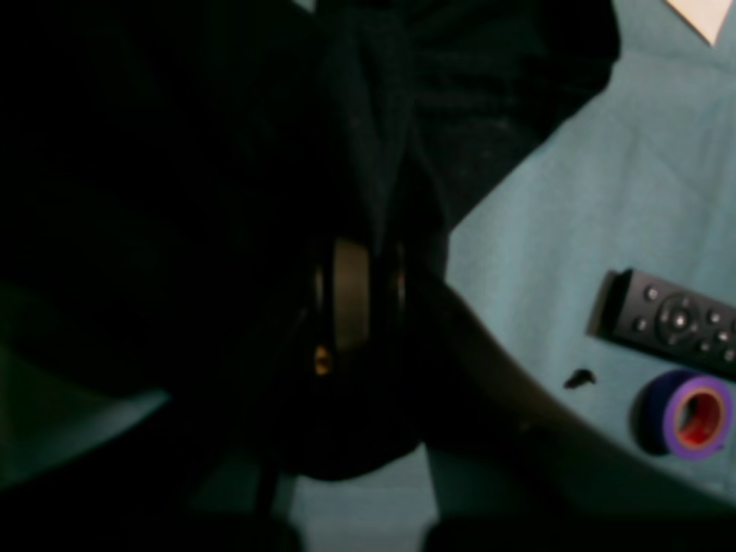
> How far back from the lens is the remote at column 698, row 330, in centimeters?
Approximately 24.8 centimeters.
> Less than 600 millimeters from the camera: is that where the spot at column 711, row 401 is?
yes
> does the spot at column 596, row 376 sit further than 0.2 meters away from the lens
yes
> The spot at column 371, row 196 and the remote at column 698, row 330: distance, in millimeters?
That's roughly 246 millimeters.
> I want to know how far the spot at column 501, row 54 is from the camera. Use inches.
It's 7.5 inches away.
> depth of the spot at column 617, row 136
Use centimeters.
About 23.8 centimeters.
